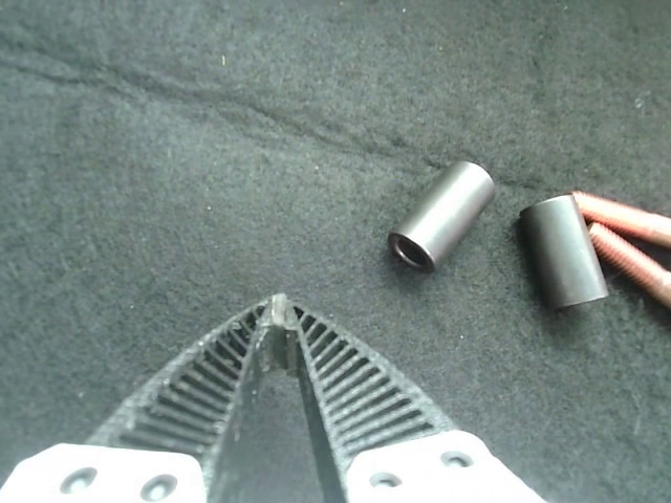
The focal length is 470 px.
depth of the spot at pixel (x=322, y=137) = 155 millimeters
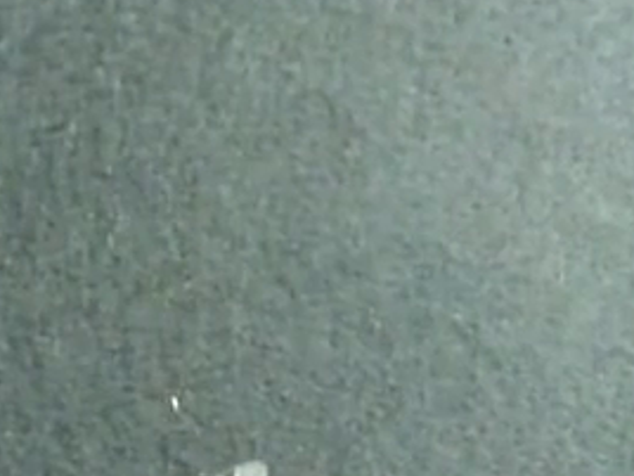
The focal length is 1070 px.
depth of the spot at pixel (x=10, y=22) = 237 millimeters
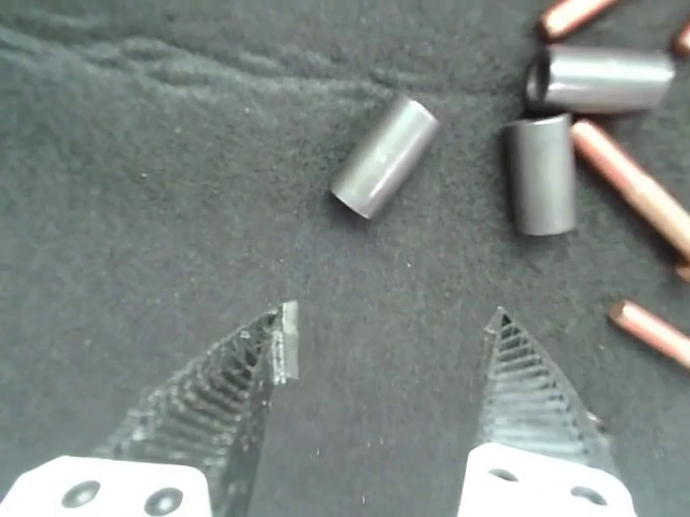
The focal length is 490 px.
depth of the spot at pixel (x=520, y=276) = 159 millimeters
